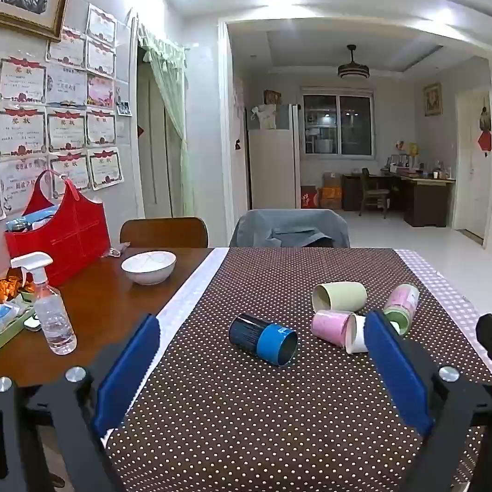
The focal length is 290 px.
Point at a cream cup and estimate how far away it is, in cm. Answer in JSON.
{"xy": [339, 297], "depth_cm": 56.1}
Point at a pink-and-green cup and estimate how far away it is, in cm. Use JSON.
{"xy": [402, 306], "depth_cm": 49.4}
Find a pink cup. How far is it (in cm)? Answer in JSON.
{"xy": [331, 328], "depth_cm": 48.4}
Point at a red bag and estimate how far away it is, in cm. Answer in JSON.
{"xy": [66, 232], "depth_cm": 80.3}
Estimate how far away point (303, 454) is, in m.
0.278
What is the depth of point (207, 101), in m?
2.405
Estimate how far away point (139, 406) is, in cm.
35.5
